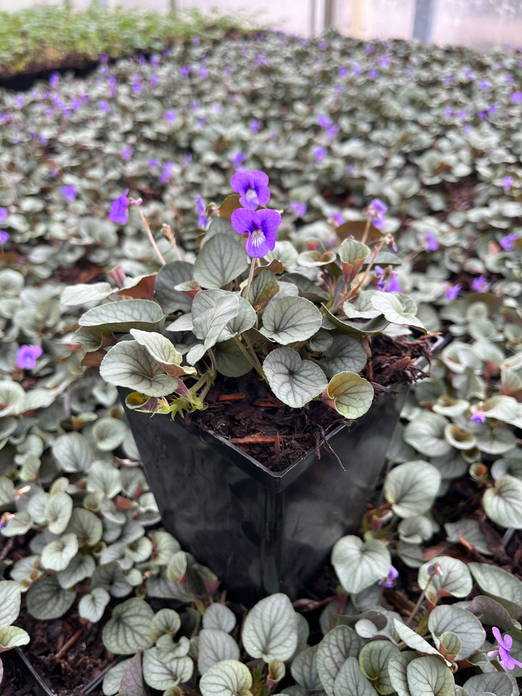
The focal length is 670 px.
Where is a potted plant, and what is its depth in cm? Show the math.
Position in the image: (257, 374)
Edge pixels: (257, 171), (260, 594)
Size in pixels = sqrt((260 - 257)**2 + (594 - 171)**2) = 423 px
Real size ~ 20.3 cm
Depth = focal length * real size / size in pixels = 670 * 20.3 / 423 = 32.2 cm
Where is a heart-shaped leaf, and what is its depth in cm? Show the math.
Position in the image: (122, 316)
Edge pixels: (78, 320), (162, 312)
Size in pixels = sqrt((162 - 78)**2 + (320 - 312)**2) = 84 px
Real size ~ 3.9 cm
Depth = focal length * real size / size in pixels = 670 * 3.9 / 84 = 31.1 cm
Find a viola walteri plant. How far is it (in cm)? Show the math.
Position in the image: (249, 310)
Edge pixels: (77, 330), (399, 290)
Size in pixels = sqrt((399 - 77)**2 + (330 - 290)**2) = 324 px
Real size ~ 15.2 cm
Depth = focal length * real size / size in pixels = 670 * 15.2 / 324 = 31.4 cm
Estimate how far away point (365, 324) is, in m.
0.33
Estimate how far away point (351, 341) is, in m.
0.32
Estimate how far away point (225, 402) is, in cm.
32.6
